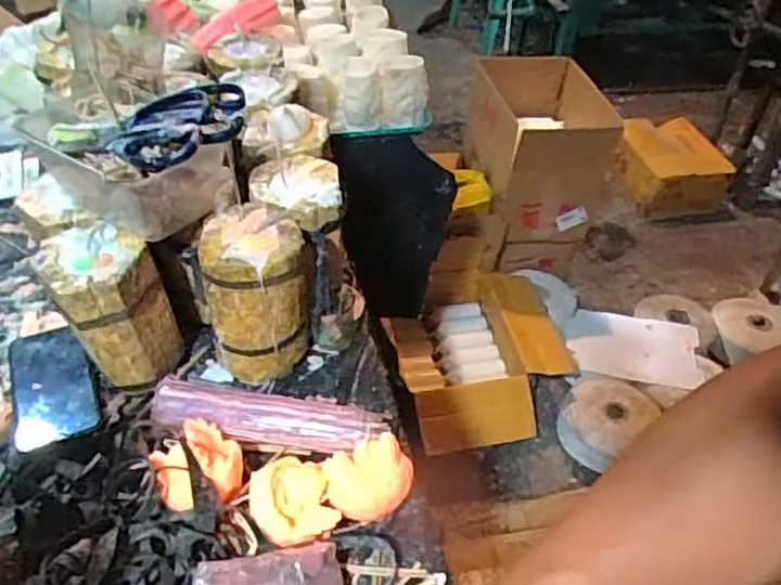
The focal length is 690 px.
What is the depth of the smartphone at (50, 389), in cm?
66.9
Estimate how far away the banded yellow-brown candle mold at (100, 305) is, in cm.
63.6
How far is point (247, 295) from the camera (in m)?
0.621
